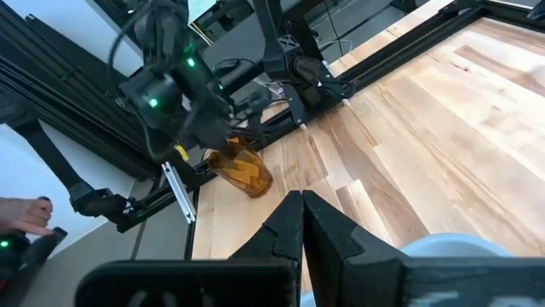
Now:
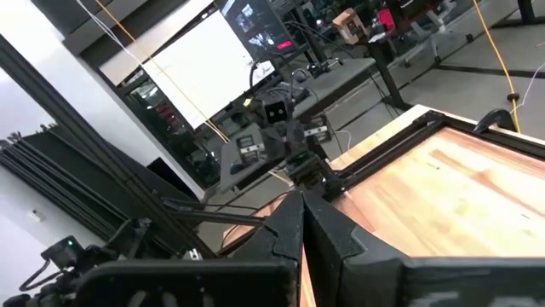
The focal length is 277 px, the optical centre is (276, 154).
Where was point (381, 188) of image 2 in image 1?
[389, 94]
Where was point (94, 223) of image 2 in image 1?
[78, 135]
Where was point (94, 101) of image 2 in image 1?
out of view
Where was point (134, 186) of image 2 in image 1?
[80, 85]
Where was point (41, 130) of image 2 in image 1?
out of view
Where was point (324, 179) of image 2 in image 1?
[319, 84]
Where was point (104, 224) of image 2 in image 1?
[89, 136]
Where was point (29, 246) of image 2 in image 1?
[14, 157]
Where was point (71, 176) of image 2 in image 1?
[42, 85]
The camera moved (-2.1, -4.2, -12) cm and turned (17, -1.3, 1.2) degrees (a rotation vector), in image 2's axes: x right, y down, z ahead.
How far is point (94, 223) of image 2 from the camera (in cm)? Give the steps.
Same point in image 1: (78, 135)
Lens distortion: small
Without the rotation = (78, 135) rotated by (-17, 1.3, -1.2) degrees = (83, 222)
Disparity in x = 83 - 94 = -11 px
Pixels from centre = 83 - 276 = -193 px
Depth = (focal length * move right - pixels from centre * move ahead) / disparity = (277 * (-2.1) - (-193) * (-12)) / (-11) = (-581.7 - 2316) / (-11) = -2897.7 / (-11) = 263.4 cm
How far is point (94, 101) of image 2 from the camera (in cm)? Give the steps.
Same point in image 1: out of view, so can't triangulate
Estimated depth ≈ 321.3 cm
